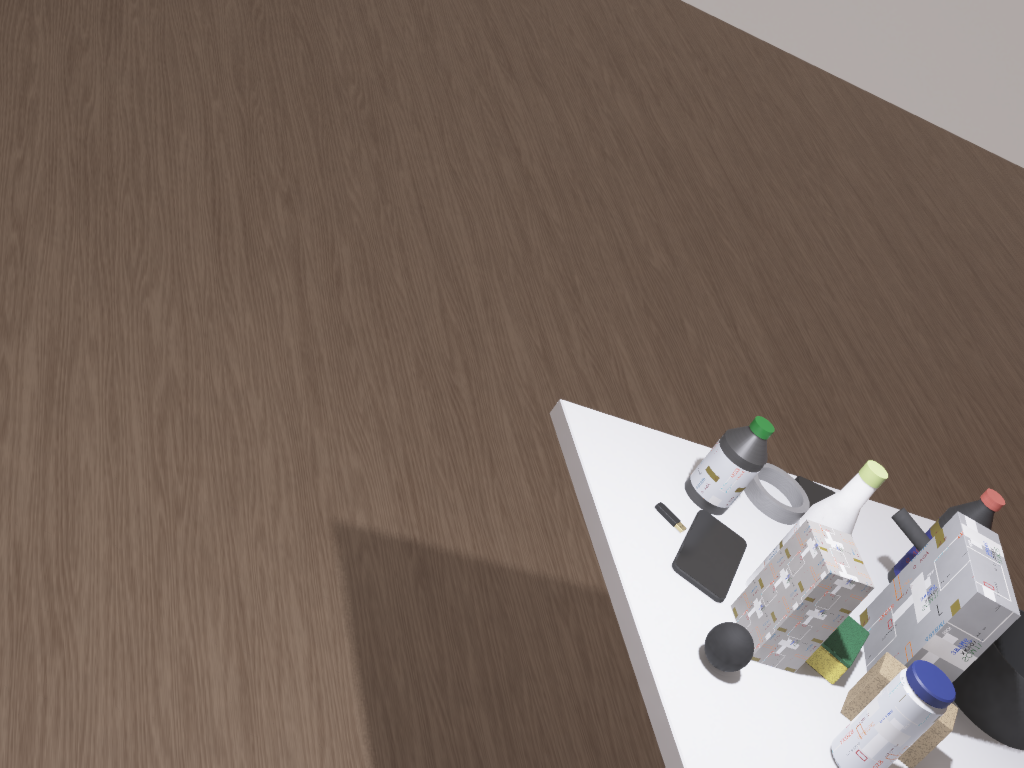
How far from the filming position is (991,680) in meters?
1.969

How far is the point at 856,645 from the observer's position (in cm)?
190.8

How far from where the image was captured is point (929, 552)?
6.423 ft

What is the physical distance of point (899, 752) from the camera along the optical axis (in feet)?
5.684

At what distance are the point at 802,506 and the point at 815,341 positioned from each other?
2.401 meters

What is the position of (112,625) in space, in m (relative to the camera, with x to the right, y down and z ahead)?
(-0.586, 0.354, 2.275)

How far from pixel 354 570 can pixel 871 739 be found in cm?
114.2

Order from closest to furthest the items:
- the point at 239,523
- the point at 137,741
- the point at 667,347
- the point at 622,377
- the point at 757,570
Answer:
the point at 757,570 → the point at 137,741 → the point at 239,523 → the point at 622,377 → the point at 667,347

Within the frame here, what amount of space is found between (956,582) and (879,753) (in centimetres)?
25.0

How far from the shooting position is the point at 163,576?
7.886ft

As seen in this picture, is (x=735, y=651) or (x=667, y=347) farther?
(x=667, y=347)

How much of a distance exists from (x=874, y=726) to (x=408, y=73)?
3.024 meters

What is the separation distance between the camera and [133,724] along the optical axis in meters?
2.159

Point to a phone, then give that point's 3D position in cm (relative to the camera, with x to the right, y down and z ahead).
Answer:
(710, 556), at (24.9, 21.6, 194.5)

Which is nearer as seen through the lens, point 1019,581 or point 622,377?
point 622,377

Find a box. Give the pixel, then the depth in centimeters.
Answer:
[802, 595], 178.4 centimeters

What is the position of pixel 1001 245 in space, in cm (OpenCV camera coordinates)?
(196.5, -55.6, 622.9)

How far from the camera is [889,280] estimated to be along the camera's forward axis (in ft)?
17.077

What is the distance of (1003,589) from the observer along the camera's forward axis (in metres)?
1.846
